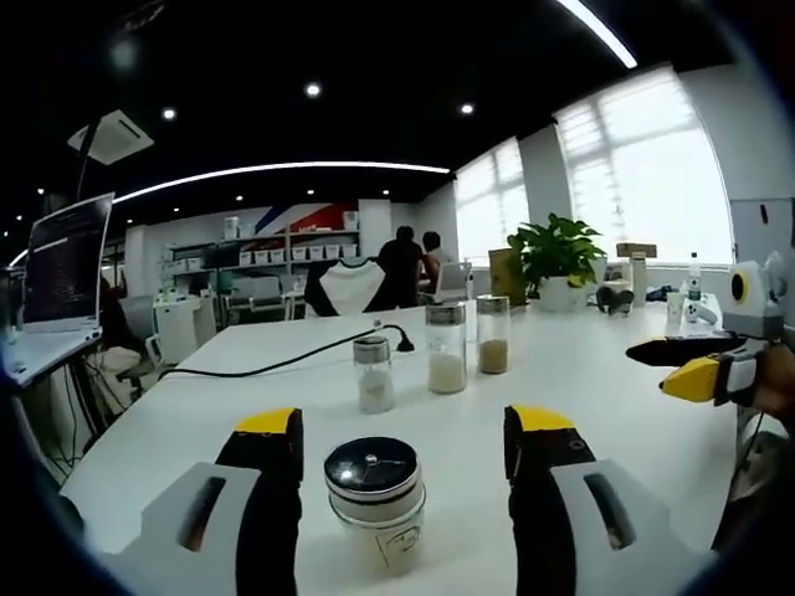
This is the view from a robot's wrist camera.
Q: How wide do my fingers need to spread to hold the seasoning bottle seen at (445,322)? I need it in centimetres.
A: 4.9 centimetres
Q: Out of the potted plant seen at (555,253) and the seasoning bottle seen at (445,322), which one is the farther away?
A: the potted plant
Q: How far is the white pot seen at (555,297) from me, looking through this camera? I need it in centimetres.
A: 83.0 centimetres
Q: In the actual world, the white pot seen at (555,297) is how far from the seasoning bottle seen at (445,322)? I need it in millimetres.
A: 699 millimetres
